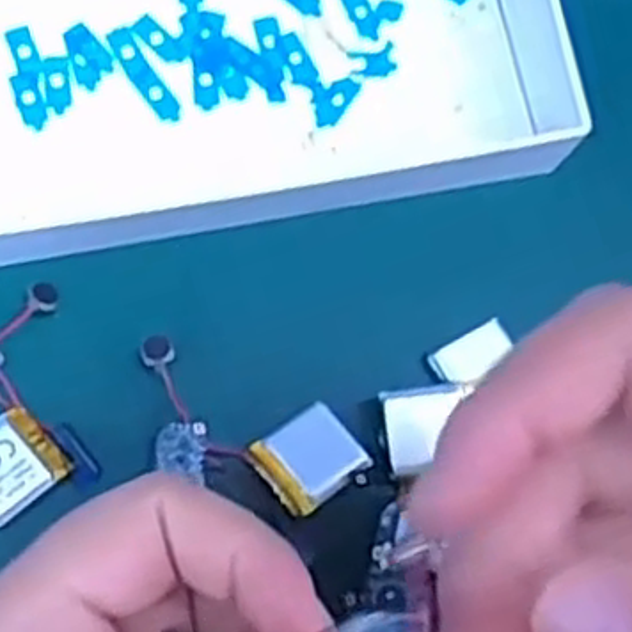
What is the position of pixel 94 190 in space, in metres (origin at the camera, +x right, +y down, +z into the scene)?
(-0.057, -0.032, 0.295)

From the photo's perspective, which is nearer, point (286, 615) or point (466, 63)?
point (286, 615)

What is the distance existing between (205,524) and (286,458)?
0.081m

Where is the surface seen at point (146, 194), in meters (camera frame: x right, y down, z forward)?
(-0.044, -0.031, 0.297)

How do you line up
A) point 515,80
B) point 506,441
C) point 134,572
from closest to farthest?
point 506,441, point 134,572, point 515,80

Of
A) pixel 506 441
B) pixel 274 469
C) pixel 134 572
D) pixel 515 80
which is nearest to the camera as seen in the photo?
pixel 506 441

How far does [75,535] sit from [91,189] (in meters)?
0.124

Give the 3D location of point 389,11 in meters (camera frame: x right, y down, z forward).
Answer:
(0.019, -0.082, 0.321)

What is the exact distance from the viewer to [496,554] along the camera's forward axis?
0.622ft

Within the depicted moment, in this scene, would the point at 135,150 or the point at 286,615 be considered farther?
the point at 135,150

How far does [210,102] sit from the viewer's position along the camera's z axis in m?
0.307

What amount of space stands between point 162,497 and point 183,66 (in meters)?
0.146

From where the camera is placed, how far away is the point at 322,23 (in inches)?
12.51

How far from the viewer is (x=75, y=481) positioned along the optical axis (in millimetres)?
273

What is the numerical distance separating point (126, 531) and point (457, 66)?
17.7cm

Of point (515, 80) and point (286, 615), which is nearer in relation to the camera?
point (286, 615)

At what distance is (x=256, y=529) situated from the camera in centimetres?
20.0

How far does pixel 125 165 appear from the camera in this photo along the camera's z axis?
0.980ft

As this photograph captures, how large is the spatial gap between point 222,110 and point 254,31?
0.025m

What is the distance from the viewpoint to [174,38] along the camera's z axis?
1.016ft

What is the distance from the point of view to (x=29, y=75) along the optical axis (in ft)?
0.985

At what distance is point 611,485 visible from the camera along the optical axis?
19.2 cm
